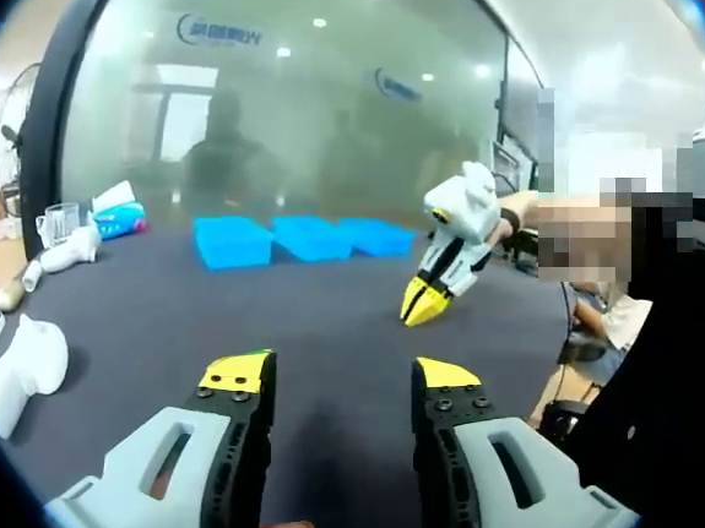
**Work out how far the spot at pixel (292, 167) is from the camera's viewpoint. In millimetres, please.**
678 millimetres or so.

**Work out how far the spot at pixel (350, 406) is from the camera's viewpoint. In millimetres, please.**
180 millimetres or so.

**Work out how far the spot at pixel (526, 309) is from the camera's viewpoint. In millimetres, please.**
397 millimetres or so.

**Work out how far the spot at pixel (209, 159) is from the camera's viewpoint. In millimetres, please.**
538 millimetres or so.

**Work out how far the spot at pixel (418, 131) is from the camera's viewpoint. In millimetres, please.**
890 millimetres or so.

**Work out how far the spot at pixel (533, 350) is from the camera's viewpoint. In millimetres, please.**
269 millimetres or so.

